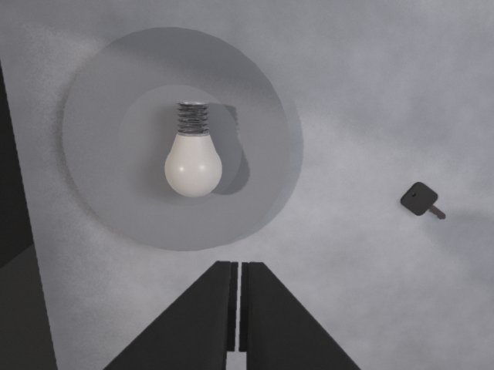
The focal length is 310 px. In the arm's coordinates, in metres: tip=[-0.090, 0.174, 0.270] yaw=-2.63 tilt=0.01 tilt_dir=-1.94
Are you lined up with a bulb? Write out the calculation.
Bulb: at (193, 153)
Spot straight below the gripper: (242, 159)
Error right in the image ≈ -0.038 m
Error up in the image ≈ 0.012 m
Image right, in the arm's axes = (cos(yaw), sin(yaw)) = (cos(-2.63), sin(-2.63)) = (-0.872, -0.490)
Image up, in the arm's axes = (-sin(yaw), cos(yaw)) = (0.490, -0.872)
Move = error right · image right + error up · image up = -0.038 · (-0.872, -0.490) + 0.012 · (0.490, -0.872) = (0.039, 0.008) m
Goal = tip + move = (-0.090, 0.174) + (0.039, 0.008) = (-0.051, 0.182) m
Distance to move = √(0.039² + 0.008²) = 0.040 m
Lined up (within 0.02 m)? 0.040 ≥ 0.02, so no
